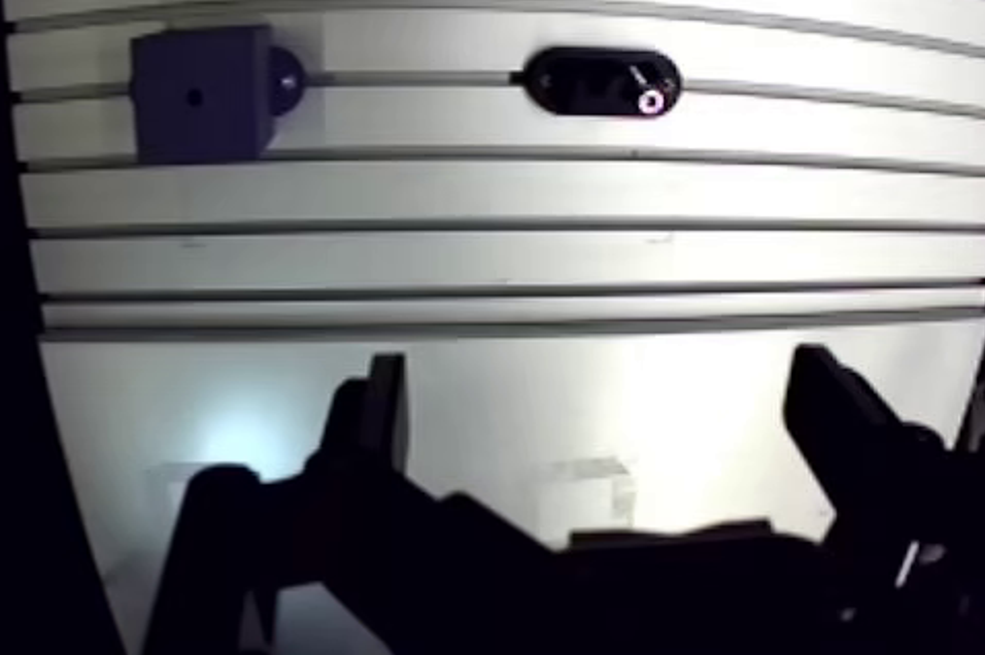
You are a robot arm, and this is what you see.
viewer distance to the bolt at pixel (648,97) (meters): 0.50
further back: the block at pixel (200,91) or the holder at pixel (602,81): holder
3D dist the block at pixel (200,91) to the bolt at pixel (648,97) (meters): 0.28
